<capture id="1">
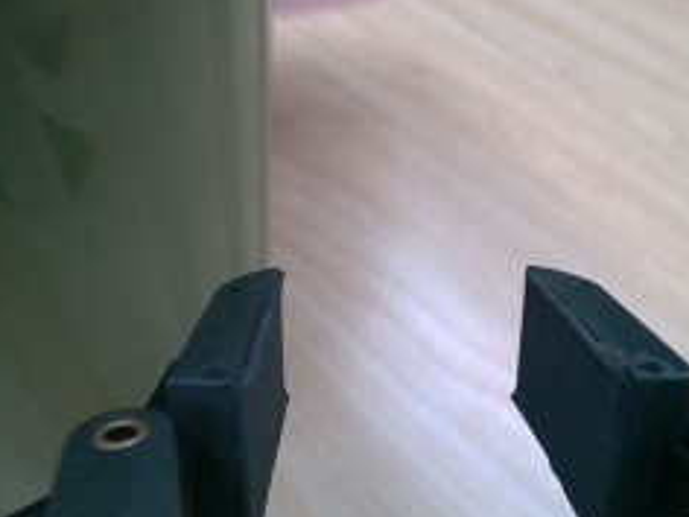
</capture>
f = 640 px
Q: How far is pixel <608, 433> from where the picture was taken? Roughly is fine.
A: 69 millimetres
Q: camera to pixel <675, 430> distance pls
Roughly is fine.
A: 67 millimetres
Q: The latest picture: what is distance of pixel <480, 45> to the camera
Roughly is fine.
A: 375 millimetres
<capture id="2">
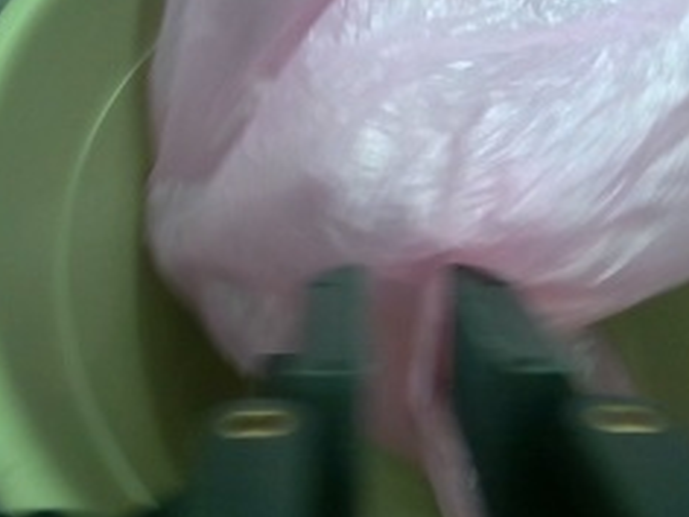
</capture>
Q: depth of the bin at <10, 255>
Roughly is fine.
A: 117 millimetres
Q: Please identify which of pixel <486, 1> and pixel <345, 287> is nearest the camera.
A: pixel <345, 287>
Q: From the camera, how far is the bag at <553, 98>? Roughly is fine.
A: 100 millimetres
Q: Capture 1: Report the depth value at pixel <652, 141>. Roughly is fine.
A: 319 millimetres
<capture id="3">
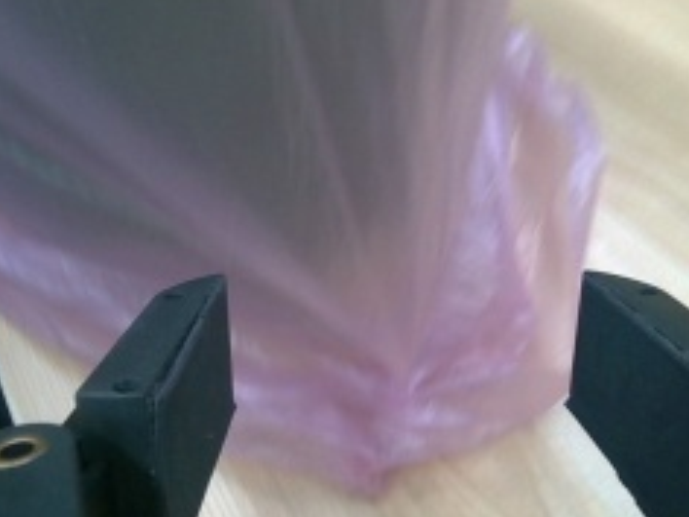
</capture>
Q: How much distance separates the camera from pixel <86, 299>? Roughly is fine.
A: 214 millimetres
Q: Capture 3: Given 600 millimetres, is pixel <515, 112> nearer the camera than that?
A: yes
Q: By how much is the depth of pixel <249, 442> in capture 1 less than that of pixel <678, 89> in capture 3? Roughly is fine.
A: 195 millimetres
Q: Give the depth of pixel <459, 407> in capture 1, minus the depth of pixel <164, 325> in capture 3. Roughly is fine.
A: 137 millimetres
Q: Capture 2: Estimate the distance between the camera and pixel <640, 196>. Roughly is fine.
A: 98 millimetres
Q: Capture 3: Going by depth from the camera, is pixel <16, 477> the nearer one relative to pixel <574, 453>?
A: yes
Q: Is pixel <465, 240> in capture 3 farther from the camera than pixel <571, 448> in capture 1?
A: yes
